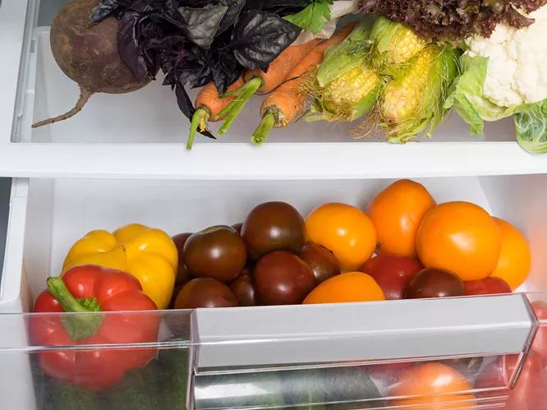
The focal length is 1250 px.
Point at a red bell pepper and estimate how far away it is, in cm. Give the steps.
Position in the image: (94, 326)
Edge pixels: (39, 359), (146, 295)
Size in the image = √((146 − 39)² + (359 − 295)²) = 125 px
Actual size ≈ 8.2 cm
Distance from the camera = focal length × actual size ÷ size in the image = 1250 × 8.2 ÷ 125 = 82.0 cm
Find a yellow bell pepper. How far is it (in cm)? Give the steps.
Position in the image: (131, 257)
Edge pixels: (77, 241), (176, 270)
Size in the image = √((176 − 77)² + (270 − 241)²) = 103 px
Actual size ≈ 8.0 cm
Distance from the camera = focal length × actual size ÷ size in the image = 1250 × 8.0 ÷ 103 = 97.1 cm
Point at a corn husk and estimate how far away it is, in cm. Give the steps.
Position in the image: (347, 79)
Edge pixels: (331, 121), (369, 18)
Size in the image = √((369 − 331)² + (121 − 18)²) = 110 px
Actual size ≈ 8.3 cm
Distance from the camera = focal length × actual size ÷ size in the image = 1250 × 8.3 ÷ 110 = 94.3 cm
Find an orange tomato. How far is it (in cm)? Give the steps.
Position in the image: (346, 289)
Edge pixels: (305, 297), (379, 287)
Size in the image = √((379 − 305)² + (297 − 287)²) = 75 px
Actual size ≈ 5.7 cm
Distance from the camera = focal length × actual size ÷ size in the image = 1250 × 5.7 ÷ 75 = 95.0 cm
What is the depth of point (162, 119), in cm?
106.9
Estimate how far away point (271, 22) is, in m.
0.900
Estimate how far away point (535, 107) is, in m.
0.936
